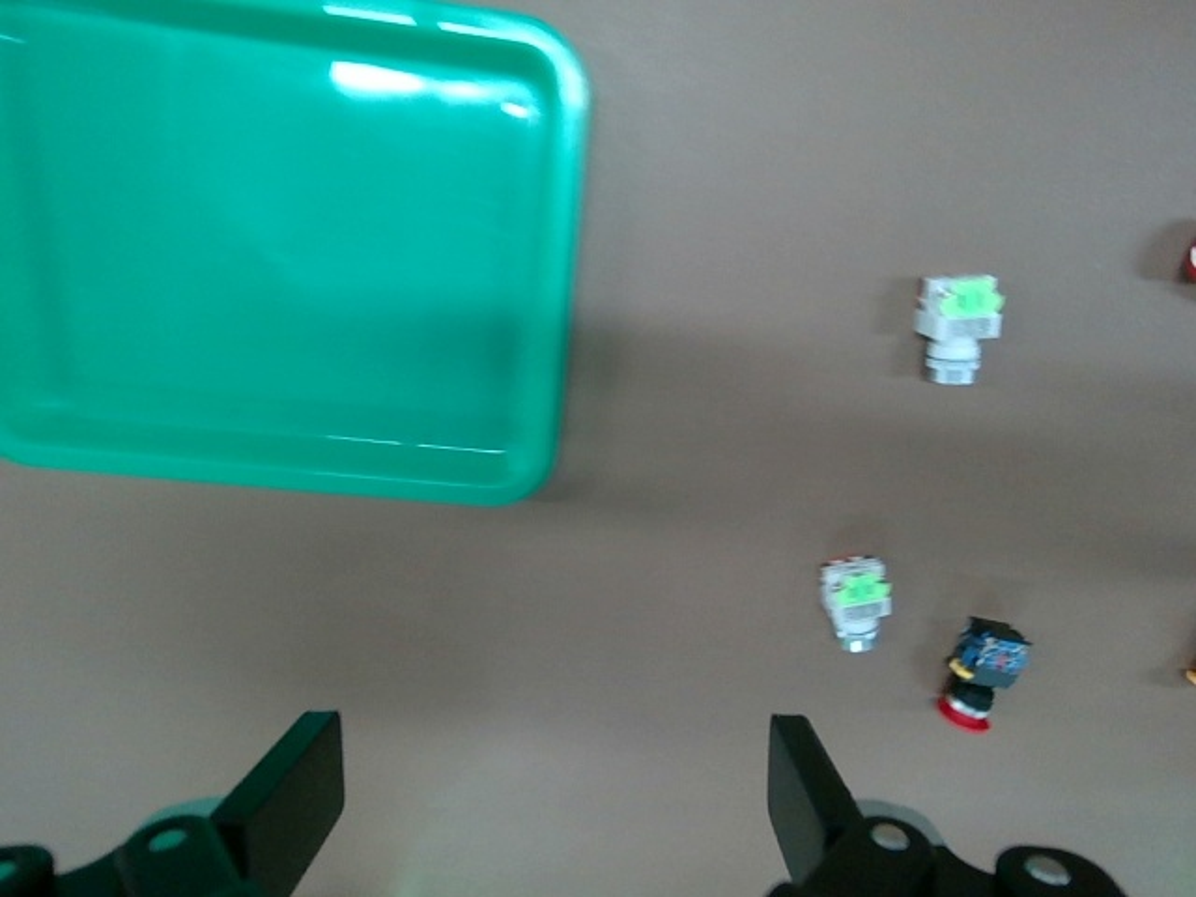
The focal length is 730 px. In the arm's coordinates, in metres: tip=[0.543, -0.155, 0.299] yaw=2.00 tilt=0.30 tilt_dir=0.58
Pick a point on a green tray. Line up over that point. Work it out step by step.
Green tray: pixel (288, 215)
Going straight down, the gripper lands at: (561, 387)
Offset right in the picture ≈ -0.149 m
Offset up in the picture ≈ 0.097 m
Picture right, in the arm's axes = (cos(yaw), sin(yaw)) = (cos(2.00), sin(2.00)) = (-0.416, 0.909)
Picture up, in the arm's axes = (-sin(yaw), cos(yaw)) = (-0.909, -0.416)
Move = offset right × picture right + offset up × picture up = -0.149 × (-0.416, 0.909) + 0.097 × (-0.909, -0.416) = (-0.026, -0.176) m
Target = tip + move = (0.543, -0.155) + (-0.026, -0.176) = (0.517, -0.331) m
Distance to move = √((-0.026)² + (-0.176)²) = 0.178 m
Lined up to begin with (within 0.02 m)? 0.178 ≥ 0.02, so no
